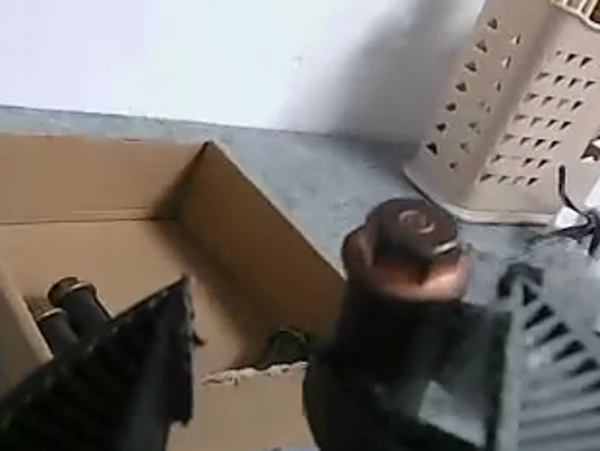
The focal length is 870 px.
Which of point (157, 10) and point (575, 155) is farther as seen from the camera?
point (575, 155)

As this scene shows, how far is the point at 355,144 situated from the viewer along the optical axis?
68.3 cm

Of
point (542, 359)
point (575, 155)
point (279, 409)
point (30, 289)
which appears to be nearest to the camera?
point (542, 359)

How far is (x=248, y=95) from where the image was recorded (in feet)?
2.001

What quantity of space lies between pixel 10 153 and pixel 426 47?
1.288ft

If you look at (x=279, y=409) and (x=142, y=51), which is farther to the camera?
(x=142, y=51)

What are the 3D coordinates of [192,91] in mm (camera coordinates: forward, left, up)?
(580, 72, 90)

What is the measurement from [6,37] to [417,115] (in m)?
0.357

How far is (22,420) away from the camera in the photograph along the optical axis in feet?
0.322

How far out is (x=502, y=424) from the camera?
93mm

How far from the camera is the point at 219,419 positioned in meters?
0.309

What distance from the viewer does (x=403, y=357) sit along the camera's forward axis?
0.148 m

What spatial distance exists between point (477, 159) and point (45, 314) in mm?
388

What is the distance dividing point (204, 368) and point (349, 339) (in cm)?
23.1

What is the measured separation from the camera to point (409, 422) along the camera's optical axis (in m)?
0.143

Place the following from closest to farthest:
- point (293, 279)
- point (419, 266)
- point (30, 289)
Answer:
point (419, 266), point (30, 289), point (293, 279)

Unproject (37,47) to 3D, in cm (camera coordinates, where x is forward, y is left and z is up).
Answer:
(49.6, 15.3, 10.4)

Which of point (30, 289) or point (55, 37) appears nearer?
point (30, 289)

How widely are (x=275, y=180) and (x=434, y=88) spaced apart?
212mm

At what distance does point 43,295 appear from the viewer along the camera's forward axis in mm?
369

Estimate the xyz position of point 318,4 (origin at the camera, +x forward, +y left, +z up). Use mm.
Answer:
(594, -13, 152)

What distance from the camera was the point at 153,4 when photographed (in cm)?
52.2

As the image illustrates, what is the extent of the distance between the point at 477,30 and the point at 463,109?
58mm
